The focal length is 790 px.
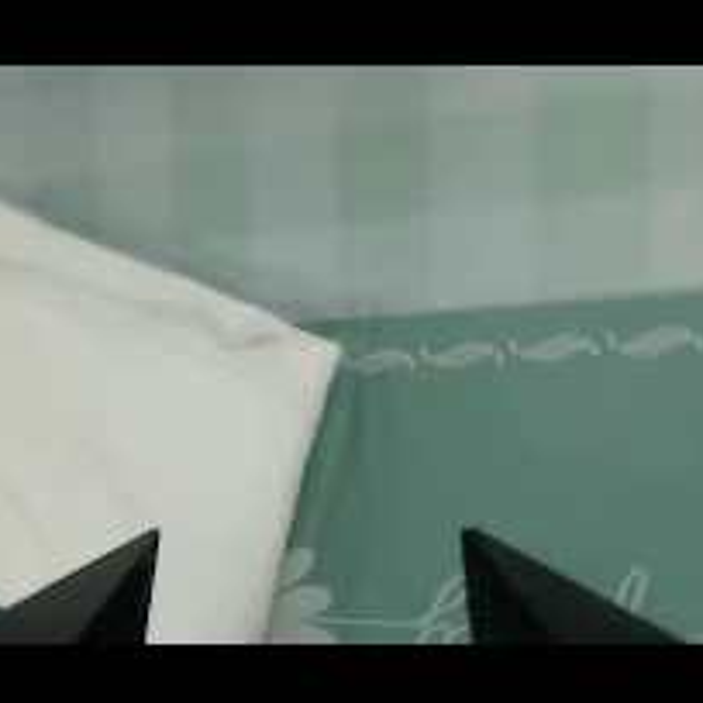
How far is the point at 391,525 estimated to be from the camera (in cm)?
33.8

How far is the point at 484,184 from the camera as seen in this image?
321mm

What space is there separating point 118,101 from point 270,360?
0.146 metres

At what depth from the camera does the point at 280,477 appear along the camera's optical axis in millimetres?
356

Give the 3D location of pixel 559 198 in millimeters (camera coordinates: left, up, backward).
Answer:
(-79, 58, -311)

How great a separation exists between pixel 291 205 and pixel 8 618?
24.4cm

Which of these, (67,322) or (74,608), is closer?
(74,608)

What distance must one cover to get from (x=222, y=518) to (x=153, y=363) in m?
0.081

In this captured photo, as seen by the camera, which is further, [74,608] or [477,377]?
[477,377]

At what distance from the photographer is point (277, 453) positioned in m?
0.355

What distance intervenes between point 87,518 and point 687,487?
27.3 cm

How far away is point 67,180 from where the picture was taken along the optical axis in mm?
389

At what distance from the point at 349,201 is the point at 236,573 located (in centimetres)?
17.9

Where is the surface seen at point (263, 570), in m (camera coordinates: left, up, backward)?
(0.041, -0.103, -0.364)

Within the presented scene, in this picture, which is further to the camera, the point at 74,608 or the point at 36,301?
the point at 36,301

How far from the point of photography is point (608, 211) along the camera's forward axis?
30.5 cm

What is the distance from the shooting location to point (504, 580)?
165 mm

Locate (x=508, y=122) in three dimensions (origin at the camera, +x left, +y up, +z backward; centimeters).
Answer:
(-6.1, 8.9, -31.7)

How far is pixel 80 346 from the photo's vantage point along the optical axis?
38.6cm

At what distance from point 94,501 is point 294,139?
0.200 metres

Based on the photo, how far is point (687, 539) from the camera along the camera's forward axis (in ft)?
0.975
